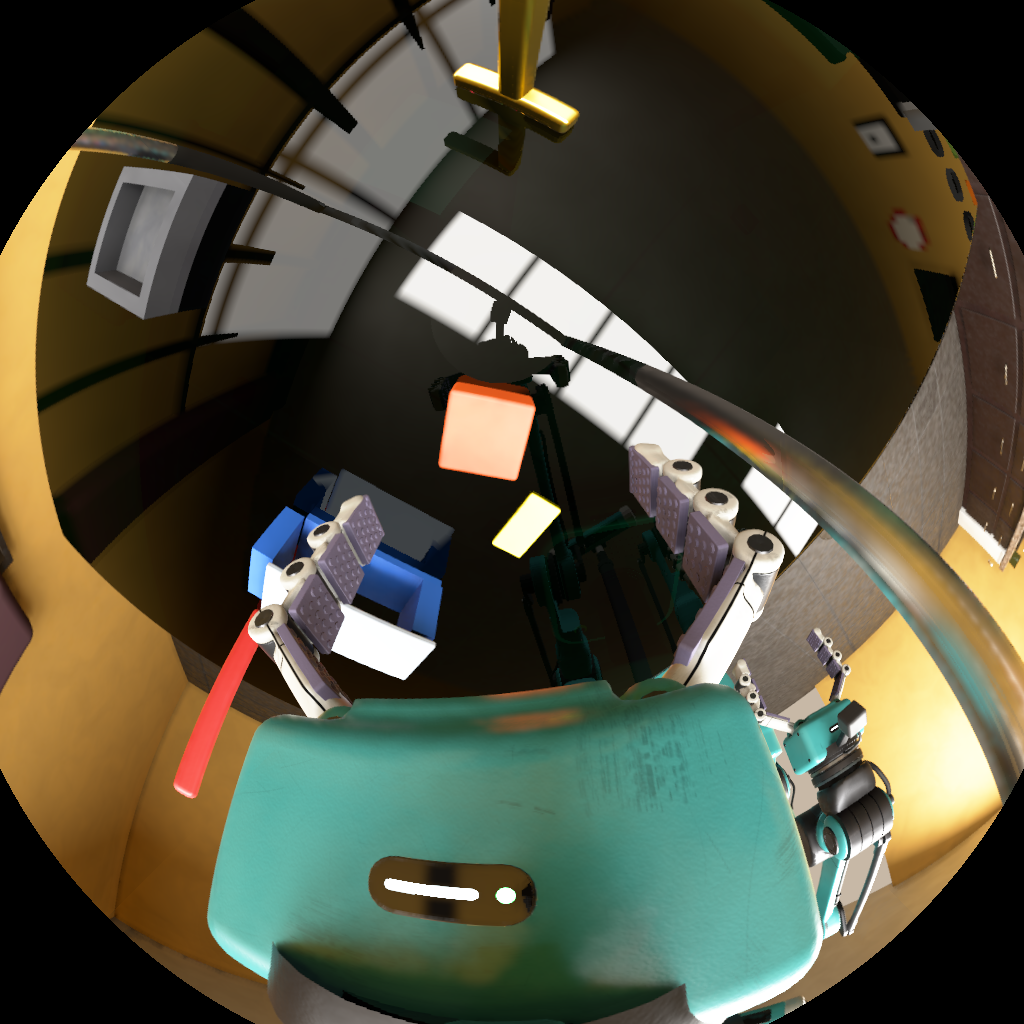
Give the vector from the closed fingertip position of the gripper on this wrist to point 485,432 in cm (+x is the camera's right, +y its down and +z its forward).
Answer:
(-1.1, -4.2, 6.7)

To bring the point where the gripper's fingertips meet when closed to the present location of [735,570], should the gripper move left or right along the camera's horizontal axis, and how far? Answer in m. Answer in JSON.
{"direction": "right", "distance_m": 0.060}

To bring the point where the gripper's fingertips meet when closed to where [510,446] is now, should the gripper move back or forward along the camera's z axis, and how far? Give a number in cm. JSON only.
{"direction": "forward", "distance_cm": 7.2}

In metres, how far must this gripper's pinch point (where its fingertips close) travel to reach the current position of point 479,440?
0.080

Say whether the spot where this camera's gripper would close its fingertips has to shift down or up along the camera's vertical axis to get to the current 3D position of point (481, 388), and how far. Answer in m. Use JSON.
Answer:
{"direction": "up", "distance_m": 0.073}

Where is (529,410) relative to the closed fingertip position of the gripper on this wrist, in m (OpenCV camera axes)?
(0.017, -0.054, 0.060)

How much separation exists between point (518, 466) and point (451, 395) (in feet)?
0.213

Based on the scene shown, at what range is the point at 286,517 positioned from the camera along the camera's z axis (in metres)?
0.254

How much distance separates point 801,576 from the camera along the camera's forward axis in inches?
59.01

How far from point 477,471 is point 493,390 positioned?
0.183 feet

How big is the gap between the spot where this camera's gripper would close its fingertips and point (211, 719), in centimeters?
38.4

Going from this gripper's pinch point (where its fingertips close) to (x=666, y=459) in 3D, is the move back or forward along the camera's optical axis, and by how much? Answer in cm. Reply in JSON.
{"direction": "back", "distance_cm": 2.6}

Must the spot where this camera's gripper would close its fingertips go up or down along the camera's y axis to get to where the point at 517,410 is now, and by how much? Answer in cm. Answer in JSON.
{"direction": "up", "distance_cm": 5.4}

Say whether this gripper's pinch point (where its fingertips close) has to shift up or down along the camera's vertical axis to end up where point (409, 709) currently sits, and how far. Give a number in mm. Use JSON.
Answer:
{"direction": "down", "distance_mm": 41}

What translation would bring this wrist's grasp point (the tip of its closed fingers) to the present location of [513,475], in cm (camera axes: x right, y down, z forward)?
(0.7, -1.6, 8.4)

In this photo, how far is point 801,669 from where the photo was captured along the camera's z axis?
2.271 meters

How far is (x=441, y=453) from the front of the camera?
223mm

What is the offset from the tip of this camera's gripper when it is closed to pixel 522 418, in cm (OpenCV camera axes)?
(1.3, -5.0, 6.2)

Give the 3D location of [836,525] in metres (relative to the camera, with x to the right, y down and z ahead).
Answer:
(0.095, 0.004, 0.070)

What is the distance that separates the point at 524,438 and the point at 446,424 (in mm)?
51
